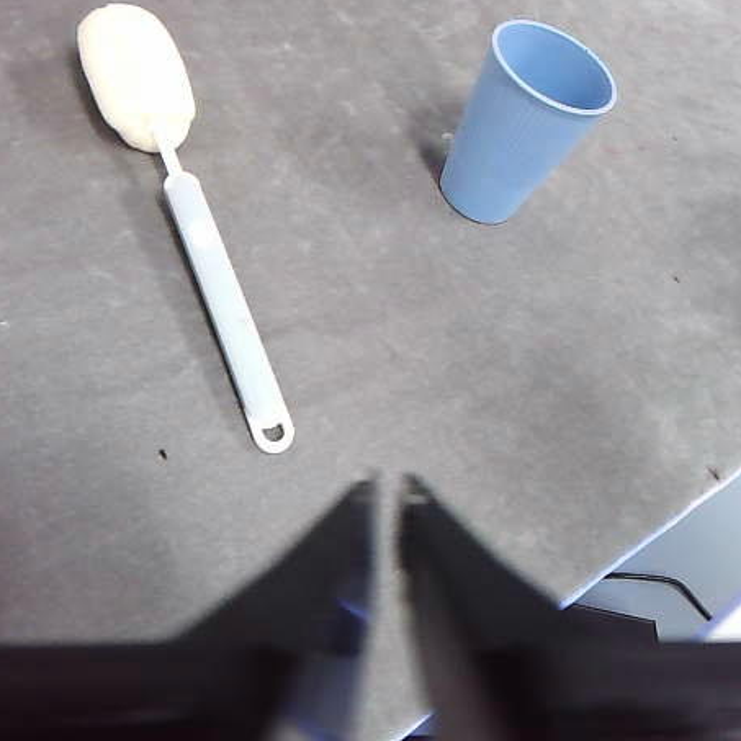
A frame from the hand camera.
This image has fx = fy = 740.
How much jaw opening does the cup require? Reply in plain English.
The width across the cup works out to 72 mm.
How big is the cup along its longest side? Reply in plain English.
Taking its longest dimension, the cup measures about 127 mm.
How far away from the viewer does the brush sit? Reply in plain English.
The brush lies at roughly 376 mm from the camera.
